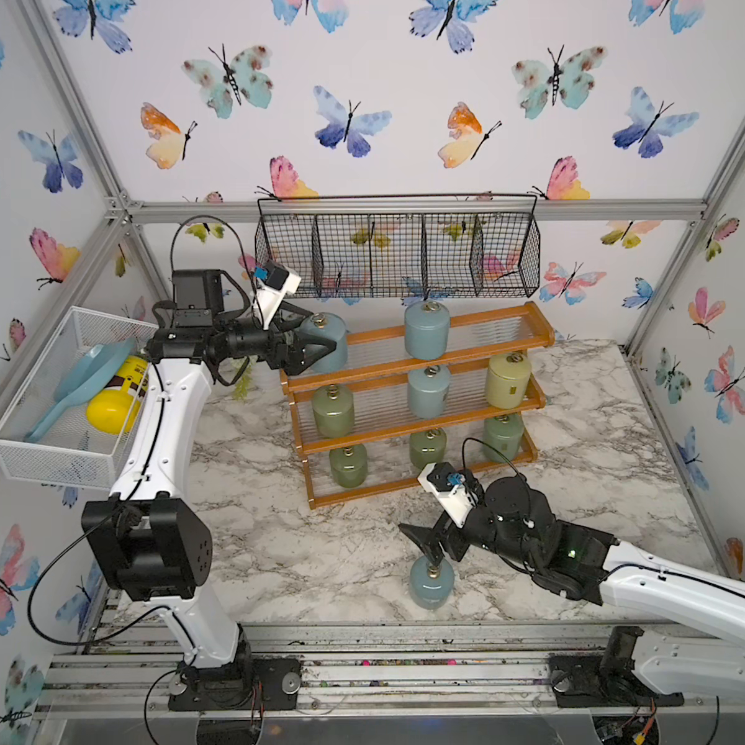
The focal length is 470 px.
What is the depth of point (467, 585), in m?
0.858
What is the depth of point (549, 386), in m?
1.165
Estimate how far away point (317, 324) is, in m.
0.750
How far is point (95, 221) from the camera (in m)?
0.909
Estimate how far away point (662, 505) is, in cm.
96.0
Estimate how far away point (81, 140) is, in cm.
83.2
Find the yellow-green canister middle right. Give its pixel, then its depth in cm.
(507, 380), 87.1 cm
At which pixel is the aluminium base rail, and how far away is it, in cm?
(437, 670), 78.0 cm
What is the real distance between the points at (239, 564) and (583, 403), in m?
0.846
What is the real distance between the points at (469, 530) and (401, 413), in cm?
32.8
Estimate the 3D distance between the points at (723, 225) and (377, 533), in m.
0.923
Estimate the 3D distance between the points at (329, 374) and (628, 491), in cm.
67.6
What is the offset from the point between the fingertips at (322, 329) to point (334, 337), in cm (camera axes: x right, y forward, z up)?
2.0, -0.8, -1.4
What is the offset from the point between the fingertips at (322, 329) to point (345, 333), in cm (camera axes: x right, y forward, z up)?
3.7, -0.3, -0.6
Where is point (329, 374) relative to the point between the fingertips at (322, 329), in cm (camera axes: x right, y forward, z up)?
0.6, 3.7, -7.0
